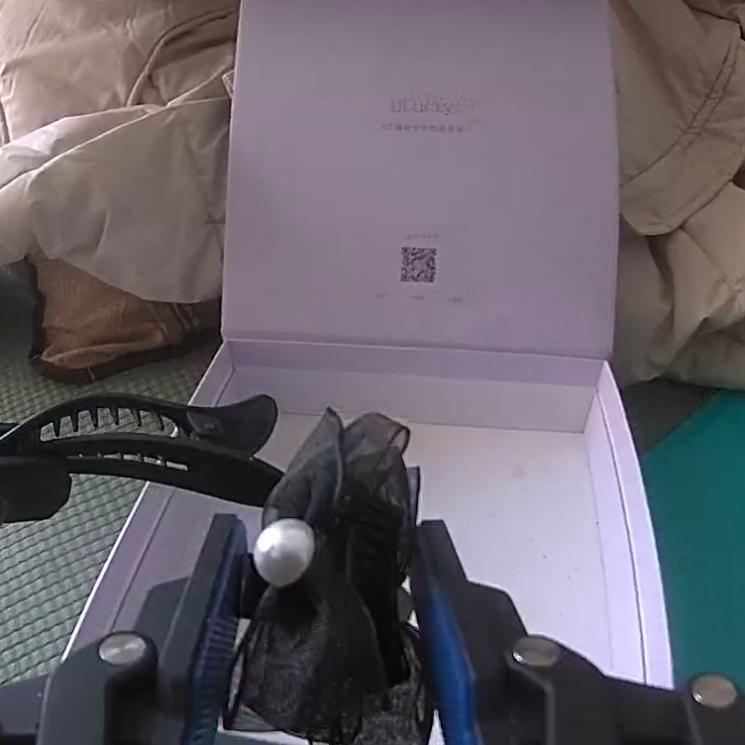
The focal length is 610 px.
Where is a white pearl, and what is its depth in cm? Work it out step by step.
Pixel: (281, 552)
Edges: (283, 519), (283, 585)
Size in pixels = 585 - 519 = 66 px
Physical size ~ 1.1 cm
Depth = focal length * physical size / size in pixels = 610 * 1.1 / 66 = 10.2 cm
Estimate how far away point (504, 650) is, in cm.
7.7
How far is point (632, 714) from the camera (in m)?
0.066
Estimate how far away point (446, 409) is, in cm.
35.3
